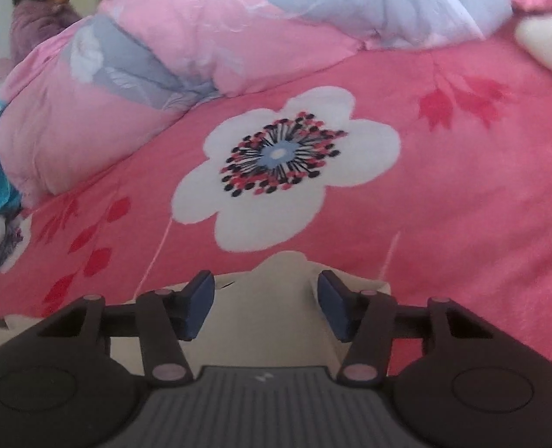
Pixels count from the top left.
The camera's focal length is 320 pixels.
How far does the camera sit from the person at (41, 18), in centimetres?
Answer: 68.3 centimetres or so.
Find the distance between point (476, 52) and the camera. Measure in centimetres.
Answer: Estimated at 31.6 centimetres.
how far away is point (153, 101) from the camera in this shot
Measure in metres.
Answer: It's about 0.474 metres away.
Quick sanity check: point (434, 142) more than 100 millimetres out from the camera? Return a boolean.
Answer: True
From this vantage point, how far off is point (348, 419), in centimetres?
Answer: Somewhere near 4.7 centimetres.
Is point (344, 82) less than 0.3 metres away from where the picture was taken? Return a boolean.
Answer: False
